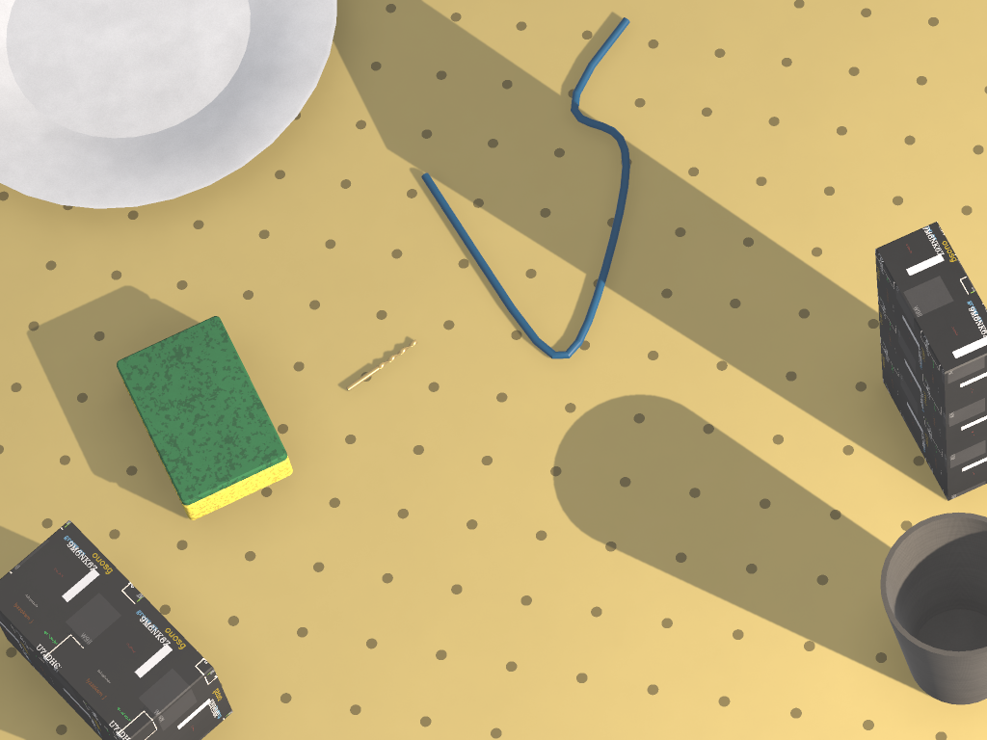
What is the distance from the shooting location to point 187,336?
8.574ft

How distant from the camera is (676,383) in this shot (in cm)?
259.8

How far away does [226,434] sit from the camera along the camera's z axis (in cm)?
258.3

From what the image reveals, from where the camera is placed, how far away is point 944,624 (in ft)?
8.23

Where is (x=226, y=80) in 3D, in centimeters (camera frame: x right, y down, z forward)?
(-16.5, -18.0, 271.5)

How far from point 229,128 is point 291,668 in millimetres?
356

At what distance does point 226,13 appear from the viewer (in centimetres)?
273.6

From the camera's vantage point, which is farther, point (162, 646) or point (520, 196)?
point (520, 196)

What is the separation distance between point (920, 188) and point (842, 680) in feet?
1.05

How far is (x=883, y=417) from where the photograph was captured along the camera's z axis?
257.4 centimetres

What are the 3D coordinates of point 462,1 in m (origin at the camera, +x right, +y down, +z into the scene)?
(-0.020, -0.230, 2.726)

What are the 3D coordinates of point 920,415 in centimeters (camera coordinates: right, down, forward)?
(24.5, 2.6, 251.2)

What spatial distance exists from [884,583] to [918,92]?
1.259ft

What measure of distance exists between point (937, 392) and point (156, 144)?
1.794 ft

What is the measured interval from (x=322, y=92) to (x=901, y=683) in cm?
53.0

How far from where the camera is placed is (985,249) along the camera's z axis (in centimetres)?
261.4

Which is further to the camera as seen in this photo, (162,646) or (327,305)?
(327,305)

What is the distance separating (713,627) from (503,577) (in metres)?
0.13

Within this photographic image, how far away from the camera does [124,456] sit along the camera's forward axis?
2615 mm

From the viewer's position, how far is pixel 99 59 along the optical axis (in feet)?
8.96
